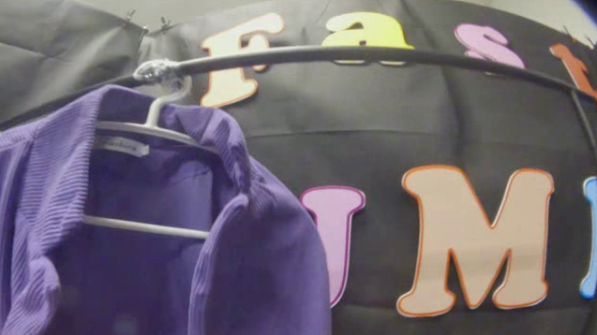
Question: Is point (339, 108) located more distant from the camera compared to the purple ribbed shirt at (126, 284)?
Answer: Yes

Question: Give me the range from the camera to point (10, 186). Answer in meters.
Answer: 0.146

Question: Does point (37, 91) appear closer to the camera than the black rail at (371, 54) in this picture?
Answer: No

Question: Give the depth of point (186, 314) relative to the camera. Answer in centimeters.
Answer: 21.3

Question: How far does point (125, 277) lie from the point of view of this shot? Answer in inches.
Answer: 7.9

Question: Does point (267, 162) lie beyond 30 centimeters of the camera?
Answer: Yes

